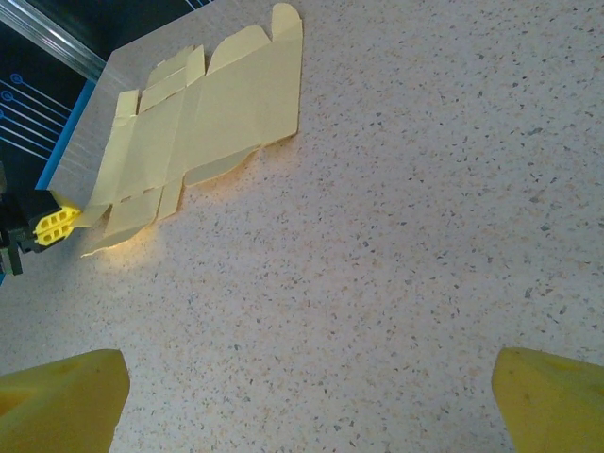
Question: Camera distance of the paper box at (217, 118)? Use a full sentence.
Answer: In this image, the depth of the paper box at (217, 118) is roughly 16.1 inches.

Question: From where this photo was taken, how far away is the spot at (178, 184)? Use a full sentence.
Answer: From the viewpoint of this photo, the spot at (178, 184) is 15.8 inches away.

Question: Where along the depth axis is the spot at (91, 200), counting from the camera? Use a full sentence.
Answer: Looking through the camera, the spot at (91, 200) is about 20.1 inches away.

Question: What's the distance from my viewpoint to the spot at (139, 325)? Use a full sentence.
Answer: The camera is separated from the spot at (139, 325) by 13.8 inches.

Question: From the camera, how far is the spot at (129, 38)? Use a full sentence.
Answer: The camera depth at the spot at (129, 38) is 26.1 inches.

